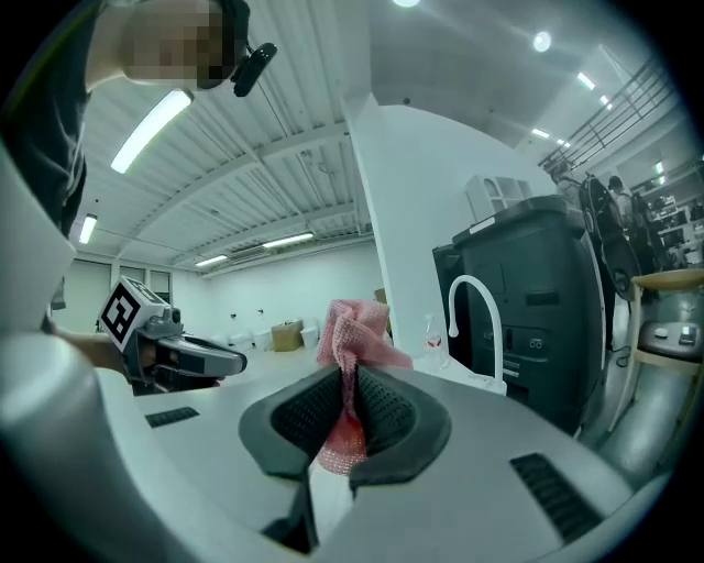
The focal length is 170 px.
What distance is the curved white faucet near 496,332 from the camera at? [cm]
That's 25.2 cm.

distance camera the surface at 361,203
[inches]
Its depth is about 113.5 in.

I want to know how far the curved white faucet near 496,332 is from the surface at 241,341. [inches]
~215.3 in

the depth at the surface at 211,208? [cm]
Close to 226.8 cm.

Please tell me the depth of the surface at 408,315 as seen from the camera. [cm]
It's about 74.5 cm away.

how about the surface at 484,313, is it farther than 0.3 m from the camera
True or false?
true

